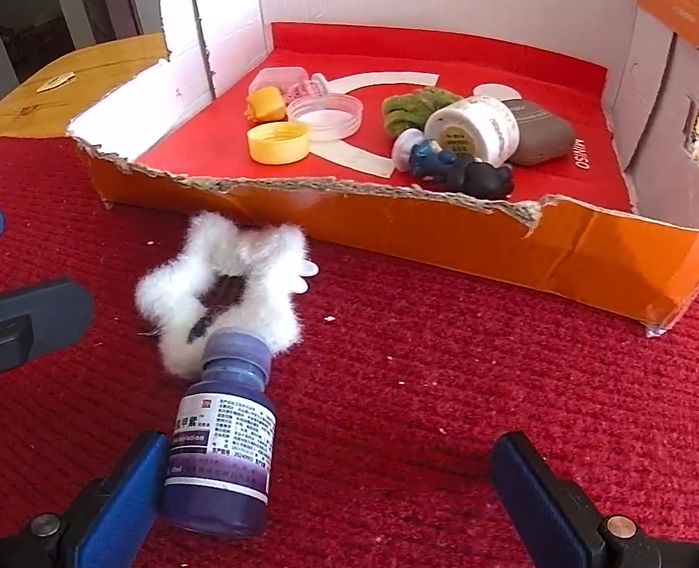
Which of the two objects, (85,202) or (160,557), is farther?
(85,202)

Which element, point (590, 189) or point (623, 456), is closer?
point (623, 456)

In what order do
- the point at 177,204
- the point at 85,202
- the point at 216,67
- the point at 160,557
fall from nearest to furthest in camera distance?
the point at 160,557 < the point at 177,204 < the point at 85,202 < the point at 216,67

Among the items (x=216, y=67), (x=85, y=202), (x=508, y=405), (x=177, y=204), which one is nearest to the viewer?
(x=508, y=405)

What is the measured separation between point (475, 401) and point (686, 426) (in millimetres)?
85

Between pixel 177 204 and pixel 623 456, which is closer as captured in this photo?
pixel 623 456

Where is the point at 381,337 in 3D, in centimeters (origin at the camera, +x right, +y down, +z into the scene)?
(1.1, 1.8, 14.4)

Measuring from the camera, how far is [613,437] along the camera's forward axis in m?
0.12

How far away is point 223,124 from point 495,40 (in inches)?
7.71

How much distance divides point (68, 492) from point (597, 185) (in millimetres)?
262

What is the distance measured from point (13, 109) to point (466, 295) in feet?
1.76

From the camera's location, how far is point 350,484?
113mm

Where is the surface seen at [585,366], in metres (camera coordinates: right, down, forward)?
(0.083, 0.027, 0.133)

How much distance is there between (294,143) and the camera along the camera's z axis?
193 mm

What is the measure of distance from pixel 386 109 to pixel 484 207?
12.4 cm

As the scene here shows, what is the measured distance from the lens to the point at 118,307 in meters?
0.16

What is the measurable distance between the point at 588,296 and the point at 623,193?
86 millimetres

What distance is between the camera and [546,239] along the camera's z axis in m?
0.12

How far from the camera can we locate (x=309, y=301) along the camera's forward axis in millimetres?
155

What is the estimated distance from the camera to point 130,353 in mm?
144

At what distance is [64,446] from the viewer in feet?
0.39

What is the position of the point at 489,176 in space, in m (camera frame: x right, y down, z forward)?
(0.055, -0.043, 0.161)

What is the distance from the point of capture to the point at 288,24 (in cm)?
29.4
